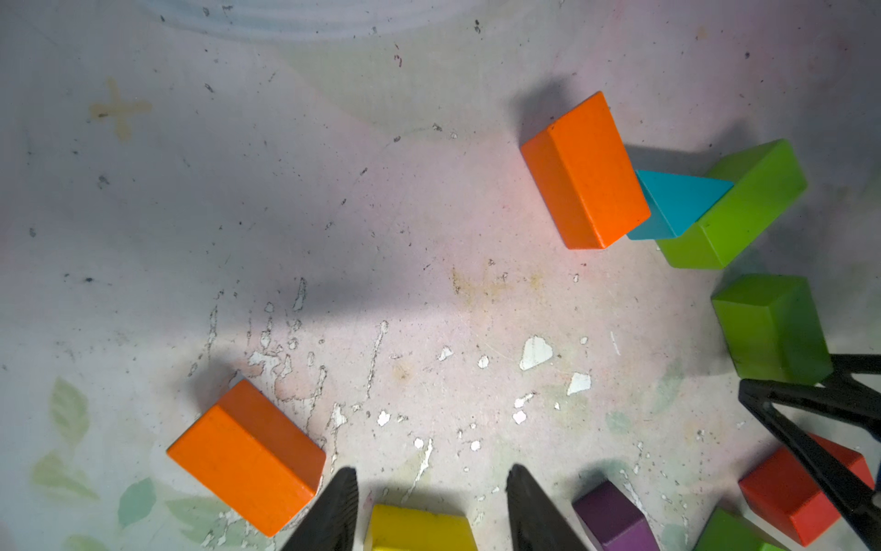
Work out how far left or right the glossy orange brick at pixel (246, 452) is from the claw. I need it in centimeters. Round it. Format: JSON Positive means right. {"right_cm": -8}
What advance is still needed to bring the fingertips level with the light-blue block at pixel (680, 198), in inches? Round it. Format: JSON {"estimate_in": 4}
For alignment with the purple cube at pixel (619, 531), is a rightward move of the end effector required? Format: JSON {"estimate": true}
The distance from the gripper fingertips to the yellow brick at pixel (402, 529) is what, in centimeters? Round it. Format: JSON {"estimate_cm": 10}
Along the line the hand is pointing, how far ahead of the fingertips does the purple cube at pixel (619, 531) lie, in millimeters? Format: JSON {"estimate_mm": 34}
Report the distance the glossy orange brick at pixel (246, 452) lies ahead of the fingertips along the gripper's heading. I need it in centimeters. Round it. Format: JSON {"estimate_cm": 3}
